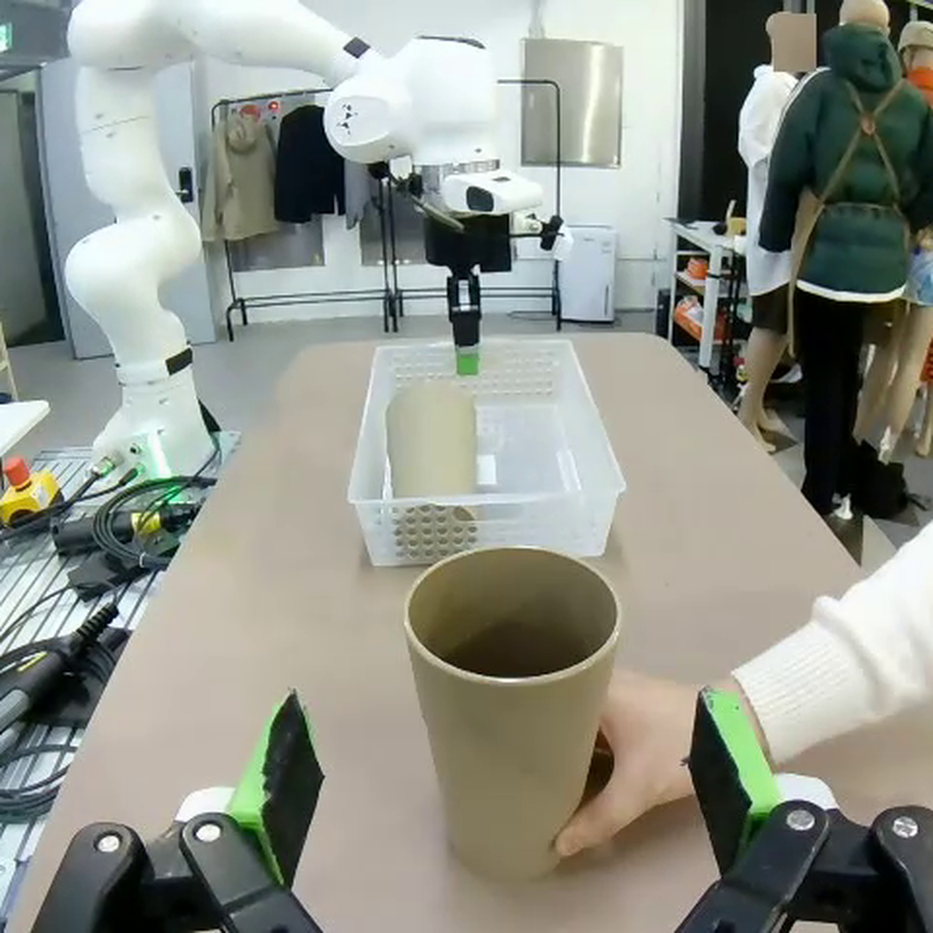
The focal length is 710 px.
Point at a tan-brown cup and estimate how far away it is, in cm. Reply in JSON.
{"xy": [514, 626], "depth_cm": 32.3}
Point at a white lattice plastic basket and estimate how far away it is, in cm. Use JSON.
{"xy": [549, 471], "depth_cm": 70.5}
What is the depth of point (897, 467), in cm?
217.7
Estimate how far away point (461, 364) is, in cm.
72.9
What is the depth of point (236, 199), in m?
3.407
